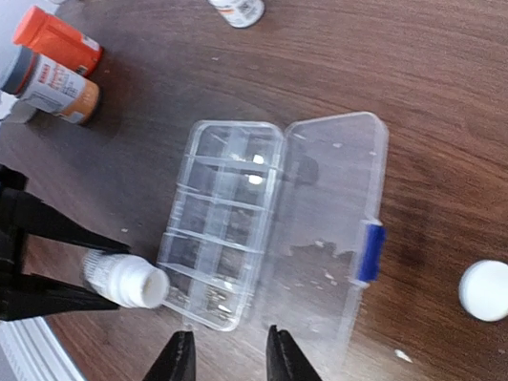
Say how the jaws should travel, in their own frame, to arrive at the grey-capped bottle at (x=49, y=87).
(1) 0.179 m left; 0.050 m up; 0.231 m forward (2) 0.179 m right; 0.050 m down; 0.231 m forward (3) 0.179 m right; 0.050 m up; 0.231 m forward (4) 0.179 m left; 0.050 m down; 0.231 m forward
1
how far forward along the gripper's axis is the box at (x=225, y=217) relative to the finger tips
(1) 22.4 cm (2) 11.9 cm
2
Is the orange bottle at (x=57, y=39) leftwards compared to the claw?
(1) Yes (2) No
1
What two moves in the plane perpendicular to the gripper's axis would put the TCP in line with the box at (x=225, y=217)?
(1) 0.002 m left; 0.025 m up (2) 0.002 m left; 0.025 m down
2
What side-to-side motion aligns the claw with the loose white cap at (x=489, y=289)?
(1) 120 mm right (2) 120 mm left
1
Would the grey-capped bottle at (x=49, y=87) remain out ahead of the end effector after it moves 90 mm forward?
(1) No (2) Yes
2
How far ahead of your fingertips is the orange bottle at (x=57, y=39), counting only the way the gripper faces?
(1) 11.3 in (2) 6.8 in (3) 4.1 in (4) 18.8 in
1
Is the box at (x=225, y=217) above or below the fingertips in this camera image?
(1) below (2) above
2
